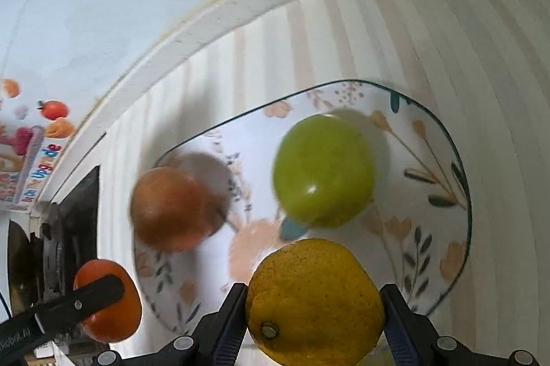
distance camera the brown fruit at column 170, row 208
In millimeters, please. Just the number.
166

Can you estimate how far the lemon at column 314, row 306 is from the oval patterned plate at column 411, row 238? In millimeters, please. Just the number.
83

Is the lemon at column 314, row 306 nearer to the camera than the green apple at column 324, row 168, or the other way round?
lemon

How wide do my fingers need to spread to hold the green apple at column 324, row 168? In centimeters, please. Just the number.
5.0

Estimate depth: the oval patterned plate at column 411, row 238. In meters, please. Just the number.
0.148

